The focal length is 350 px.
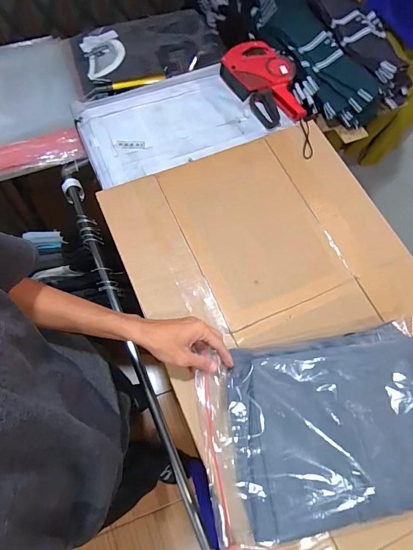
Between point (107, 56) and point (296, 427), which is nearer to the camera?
point (296, 427)

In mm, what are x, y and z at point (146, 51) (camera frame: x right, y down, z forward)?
(-166, -611, 947)

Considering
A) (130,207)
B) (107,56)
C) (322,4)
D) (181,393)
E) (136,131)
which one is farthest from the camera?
(322,4)

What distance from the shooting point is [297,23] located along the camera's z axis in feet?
3.435

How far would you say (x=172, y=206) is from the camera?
2.274 feet

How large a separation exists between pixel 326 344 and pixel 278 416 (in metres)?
0.140

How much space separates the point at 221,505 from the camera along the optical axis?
1.593ft

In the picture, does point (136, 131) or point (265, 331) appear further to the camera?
point (136, 131)

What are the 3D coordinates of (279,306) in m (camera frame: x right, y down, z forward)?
(0.128, 0.057, 0.627)

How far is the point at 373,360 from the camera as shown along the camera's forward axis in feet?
1.855

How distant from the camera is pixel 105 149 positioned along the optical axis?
738mm

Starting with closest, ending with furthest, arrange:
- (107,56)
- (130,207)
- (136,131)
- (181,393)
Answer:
(181,393)
(130,207)
(136,131)
(107,56)

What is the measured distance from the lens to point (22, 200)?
105.7 centimetres

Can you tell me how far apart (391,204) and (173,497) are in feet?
6.109

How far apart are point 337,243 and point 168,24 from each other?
78.6 centimetres

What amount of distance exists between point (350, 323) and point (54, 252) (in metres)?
0.746

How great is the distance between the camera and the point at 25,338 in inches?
14.05

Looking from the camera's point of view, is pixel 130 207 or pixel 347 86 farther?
pixel 347 86

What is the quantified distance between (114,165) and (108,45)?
0.427 meters

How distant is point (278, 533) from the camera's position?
0.487 m

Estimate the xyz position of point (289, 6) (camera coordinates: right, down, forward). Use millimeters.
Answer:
(235, -781, 1047)

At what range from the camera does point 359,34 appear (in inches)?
39.77

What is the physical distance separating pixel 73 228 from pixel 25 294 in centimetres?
72.6
